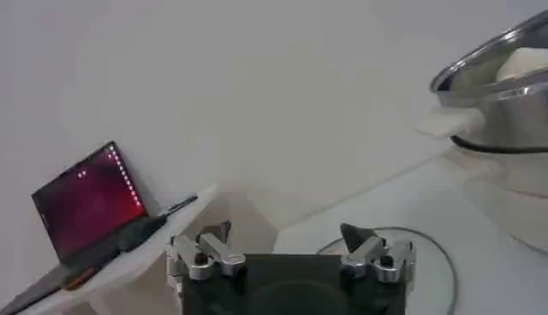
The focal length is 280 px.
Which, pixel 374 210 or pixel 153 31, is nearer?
pixel 374 210

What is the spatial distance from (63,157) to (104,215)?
0.754 ft

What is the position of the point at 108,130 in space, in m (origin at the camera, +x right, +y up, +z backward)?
(-0.476, 0.080, -0.816)

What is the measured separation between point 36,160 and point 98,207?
0.915ft

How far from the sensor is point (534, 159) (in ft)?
0.814

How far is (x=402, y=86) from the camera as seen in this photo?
2.061 ft

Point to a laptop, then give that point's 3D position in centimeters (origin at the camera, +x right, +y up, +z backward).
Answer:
(86,205), at (-56.9, -14.7, -85.8)

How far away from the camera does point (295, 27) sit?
0.637 m

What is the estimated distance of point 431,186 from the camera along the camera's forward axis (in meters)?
0.575

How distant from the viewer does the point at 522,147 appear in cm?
25.2

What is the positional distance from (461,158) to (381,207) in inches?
11.96

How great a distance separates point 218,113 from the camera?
2.408 ft

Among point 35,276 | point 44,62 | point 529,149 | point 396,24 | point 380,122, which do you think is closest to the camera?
point 529,149

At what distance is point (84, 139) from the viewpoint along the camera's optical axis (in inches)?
33.08

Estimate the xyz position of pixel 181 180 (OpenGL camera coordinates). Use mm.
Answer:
(-262, -64, -814)

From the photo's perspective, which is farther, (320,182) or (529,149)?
(320,182)

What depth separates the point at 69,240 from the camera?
2.904 ft

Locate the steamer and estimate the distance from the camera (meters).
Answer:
(505, 94), 0.239 meters

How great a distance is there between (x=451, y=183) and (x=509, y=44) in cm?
25.2
